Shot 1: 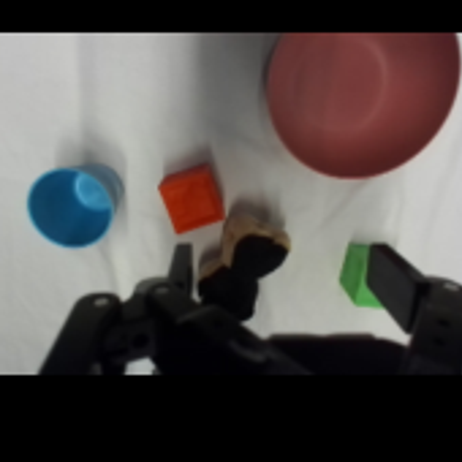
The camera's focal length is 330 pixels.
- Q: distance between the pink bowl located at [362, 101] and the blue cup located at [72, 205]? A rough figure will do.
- 13 inches.
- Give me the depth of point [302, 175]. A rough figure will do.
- 15 inches.
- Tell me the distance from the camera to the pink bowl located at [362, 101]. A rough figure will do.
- 14 inches.
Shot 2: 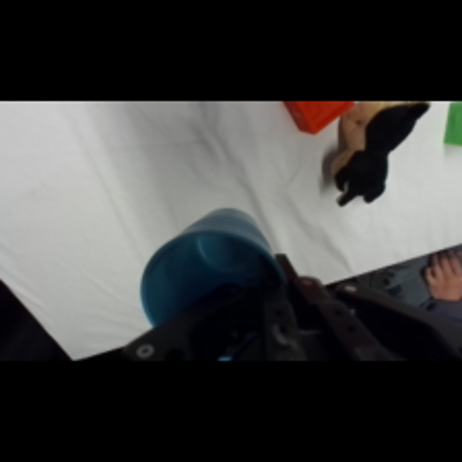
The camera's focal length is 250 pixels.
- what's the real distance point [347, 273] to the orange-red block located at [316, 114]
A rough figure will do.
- 12 inches.
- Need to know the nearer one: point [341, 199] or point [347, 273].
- Point [341, 199].
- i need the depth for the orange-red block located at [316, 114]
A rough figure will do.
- 12 inches.
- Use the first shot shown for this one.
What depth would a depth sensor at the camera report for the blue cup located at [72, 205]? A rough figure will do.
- 14 inches.
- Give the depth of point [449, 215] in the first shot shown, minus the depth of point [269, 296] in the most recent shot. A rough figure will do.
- 12 inches.
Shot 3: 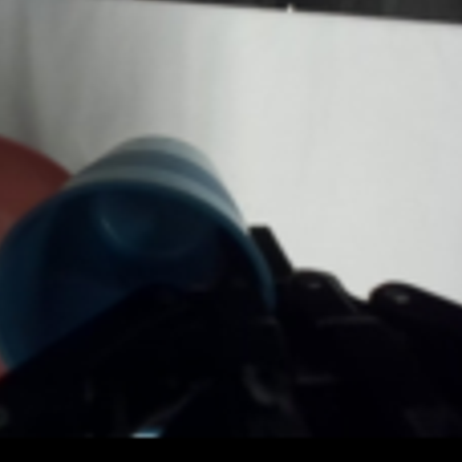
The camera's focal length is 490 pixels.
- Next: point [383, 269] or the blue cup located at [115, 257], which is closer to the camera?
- The blue cup located at [115, 257].
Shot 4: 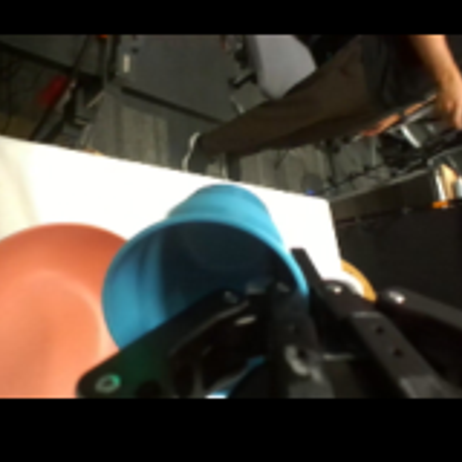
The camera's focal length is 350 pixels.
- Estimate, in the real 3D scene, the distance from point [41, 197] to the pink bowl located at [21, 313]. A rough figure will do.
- 4 inches.
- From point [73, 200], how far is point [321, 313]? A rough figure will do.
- 11 inches.
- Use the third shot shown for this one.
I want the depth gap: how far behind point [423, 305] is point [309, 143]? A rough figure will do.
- 11 inches.
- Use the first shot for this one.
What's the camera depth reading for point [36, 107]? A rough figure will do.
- 14 inches.
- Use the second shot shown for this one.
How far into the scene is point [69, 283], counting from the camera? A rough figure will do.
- 17 inches.
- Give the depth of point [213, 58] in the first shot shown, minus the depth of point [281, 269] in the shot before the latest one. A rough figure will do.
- 8 inches.
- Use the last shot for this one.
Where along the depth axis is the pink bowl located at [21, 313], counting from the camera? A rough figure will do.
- 11 inches.
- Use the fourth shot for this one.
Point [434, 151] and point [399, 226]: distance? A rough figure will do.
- 76 inches.
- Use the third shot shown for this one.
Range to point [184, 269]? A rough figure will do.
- 8 inches.
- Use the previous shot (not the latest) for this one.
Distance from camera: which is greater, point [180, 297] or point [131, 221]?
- Point [131, 221].
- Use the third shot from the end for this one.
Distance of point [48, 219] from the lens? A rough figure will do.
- 15 inches.
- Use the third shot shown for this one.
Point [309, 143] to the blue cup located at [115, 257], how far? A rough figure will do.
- 10 inches.
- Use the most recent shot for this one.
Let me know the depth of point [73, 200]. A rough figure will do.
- 13 inches.
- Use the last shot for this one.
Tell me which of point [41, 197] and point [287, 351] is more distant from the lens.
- Point [41, 197].
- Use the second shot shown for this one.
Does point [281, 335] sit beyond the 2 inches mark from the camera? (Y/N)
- Y.
